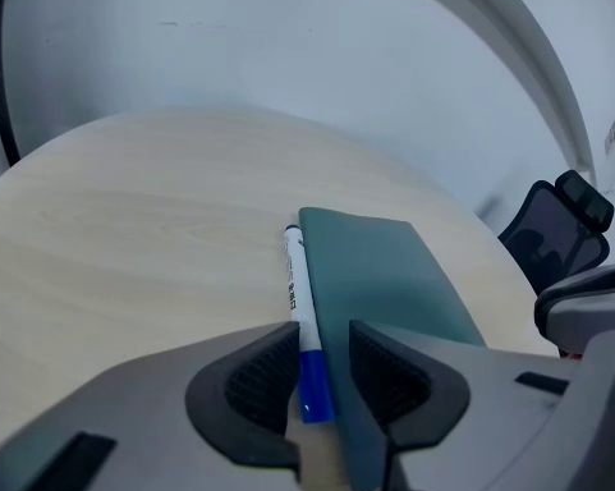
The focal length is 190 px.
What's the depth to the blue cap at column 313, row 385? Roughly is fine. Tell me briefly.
Looking through the camera, the blue cap at column 313, row 385 is about 4 in away.
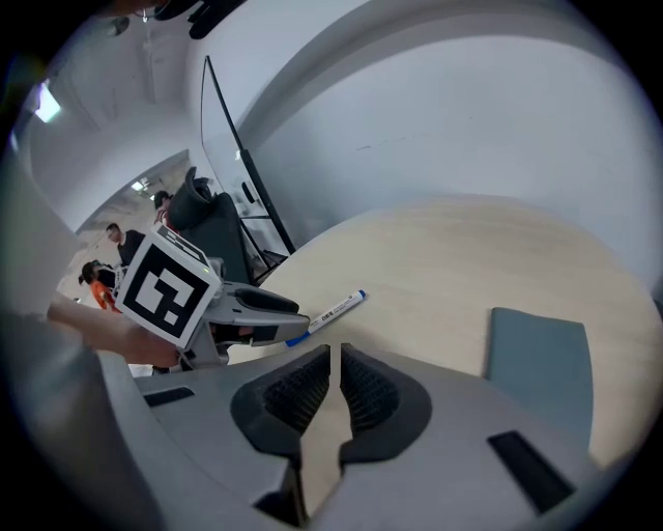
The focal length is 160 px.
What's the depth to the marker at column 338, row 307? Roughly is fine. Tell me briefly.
Looking through the camera, the marker at column 338, row 307 is about 10 in away.
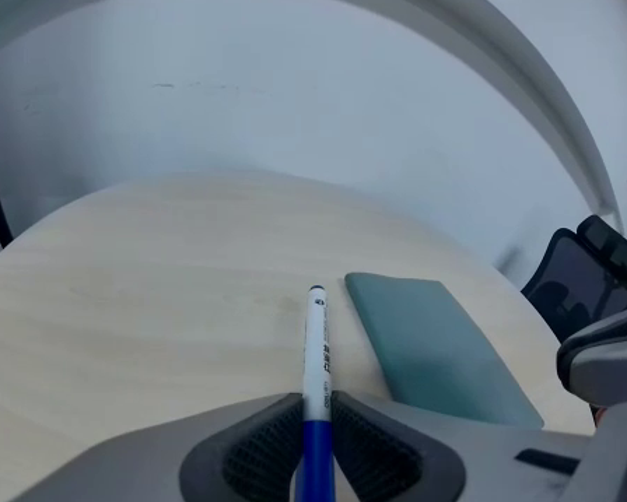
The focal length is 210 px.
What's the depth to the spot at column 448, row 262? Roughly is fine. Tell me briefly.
Looking through the camera, the spot at column 448, row 262 is about 15 in away.
